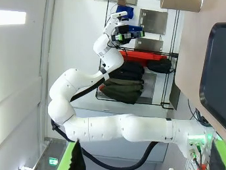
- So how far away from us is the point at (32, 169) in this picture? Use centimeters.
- ~429.4 centimeters.
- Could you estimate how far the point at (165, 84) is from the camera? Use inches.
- ~174.7 inches.
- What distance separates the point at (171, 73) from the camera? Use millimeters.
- ~4357 millimeters.
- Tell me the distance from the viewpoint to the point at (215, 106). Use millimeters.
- ~650 millimeters.
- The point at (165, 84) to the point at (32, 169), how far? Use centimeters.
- ~310.9 centimeters.
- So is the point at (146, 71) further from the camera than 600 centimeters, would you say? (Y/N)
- N.
